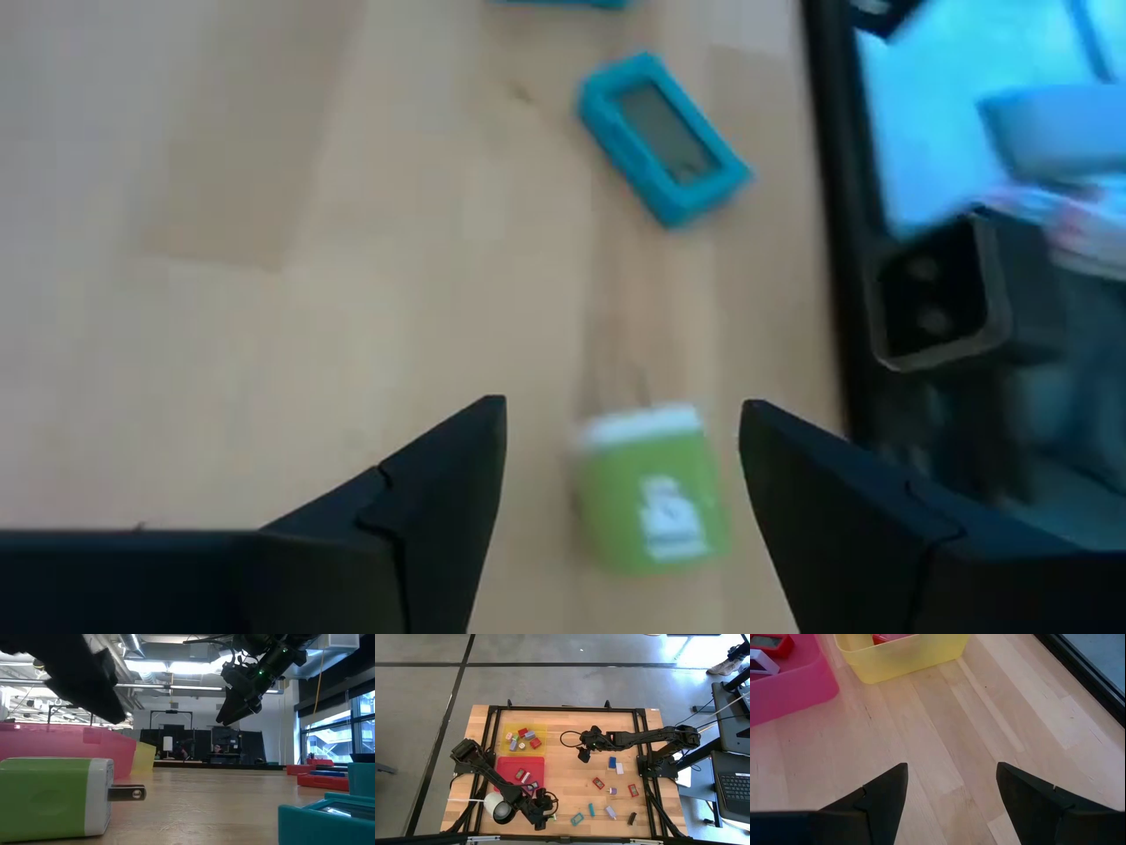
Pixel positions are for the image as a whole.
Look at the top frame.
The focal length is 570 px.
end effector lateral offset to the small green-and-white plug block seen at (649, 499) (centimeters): right 1.0
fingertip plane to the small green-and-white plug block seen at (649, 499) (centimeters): 2.2
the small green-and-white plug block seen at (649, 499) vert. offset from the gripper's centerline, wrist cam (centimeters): down 3.4
